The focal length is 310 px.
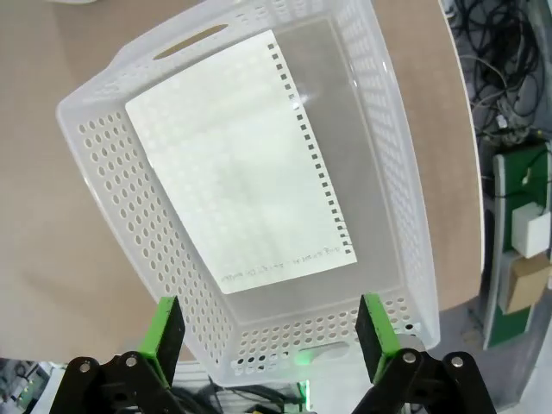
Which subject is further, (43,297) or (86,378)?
(43,297)

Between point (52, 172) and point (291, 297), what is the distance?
0.955 ft

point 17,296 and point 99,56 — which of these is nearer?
point 99,56

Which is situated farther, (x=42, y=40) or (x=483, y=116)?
(x=483, y=116)

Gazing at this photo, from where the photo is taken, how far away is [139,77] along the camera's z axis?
0.203 m

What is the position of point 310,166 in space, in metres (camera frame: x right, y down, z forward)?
(0.029, -0.040, 0.253)

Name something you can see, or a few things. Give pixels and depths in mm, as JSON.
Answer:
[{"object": "white perforated basket", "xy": [104, 159], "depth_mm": 210}]

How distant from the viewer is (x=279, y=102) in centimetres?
23.3

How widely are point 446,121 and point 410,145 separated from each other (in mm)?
98

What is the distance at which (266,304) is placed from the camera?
1.047 ft

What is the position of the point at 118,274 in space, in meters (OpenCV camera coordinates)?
(-0.180, 0.067, 0.324)

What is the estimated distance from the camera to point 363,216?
26.8 centimetres

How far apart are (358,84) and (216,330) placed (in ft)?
0.854

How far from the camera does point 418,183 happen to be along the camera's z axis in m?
0.175

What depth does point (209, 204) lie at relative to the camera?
276 mm

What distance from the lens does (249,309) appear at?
324mm

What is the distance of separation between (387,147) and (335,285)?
0.150m

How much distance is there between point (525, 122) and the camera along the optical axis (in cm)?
90.0
